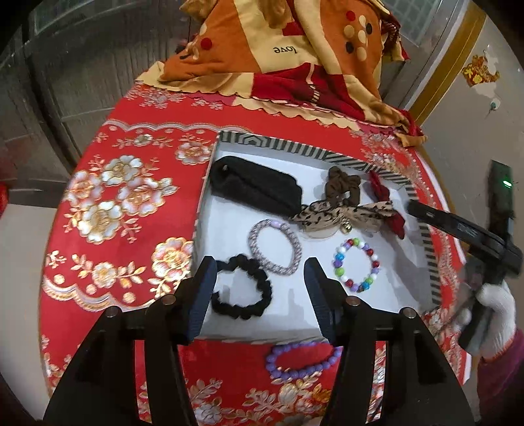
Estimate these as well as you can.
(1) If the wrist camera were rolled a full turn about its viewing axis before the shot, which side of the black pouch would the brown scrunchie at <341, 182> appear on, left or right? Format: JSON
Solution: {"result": "right"}
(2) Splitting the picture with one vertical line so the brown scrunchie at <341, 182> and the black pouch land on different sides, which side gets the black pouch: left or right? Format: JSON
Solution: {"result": "left"}
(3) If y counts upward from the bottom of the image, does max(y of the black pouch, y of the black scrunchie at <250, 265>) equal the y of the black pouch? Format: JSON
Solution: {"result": "yes"}
